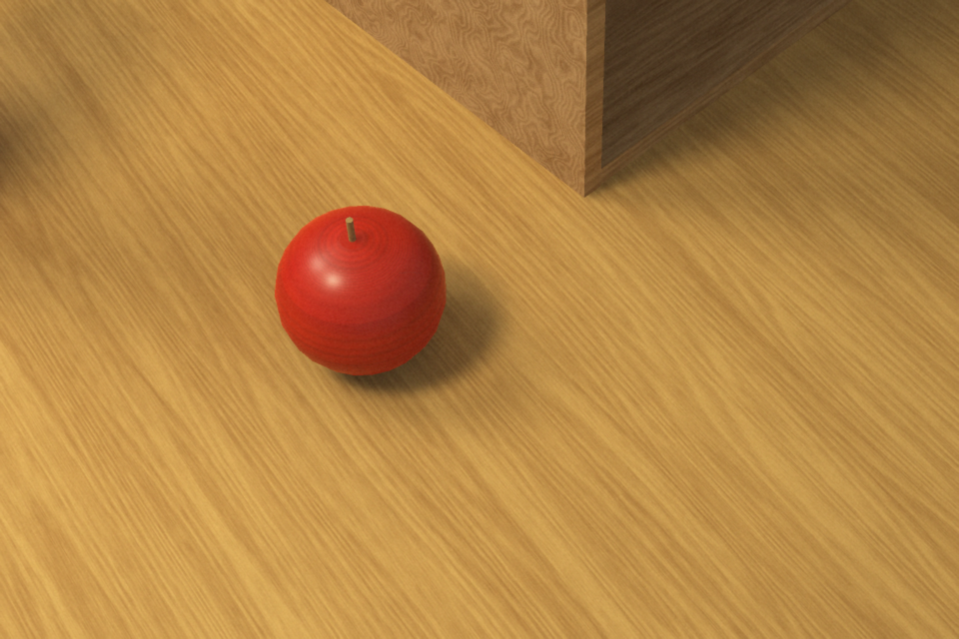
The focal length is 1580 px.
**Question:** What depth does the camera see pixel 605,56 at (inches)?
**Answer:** 26.0 inches.

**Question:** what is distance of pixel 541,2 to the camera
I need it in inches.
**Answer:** 22.3 inches.

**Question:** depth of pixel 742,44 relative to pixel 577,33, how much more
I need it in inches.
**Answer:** 4.0 inches.

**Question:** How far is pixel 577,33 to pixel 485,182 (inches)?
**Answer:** 3.6 inches.

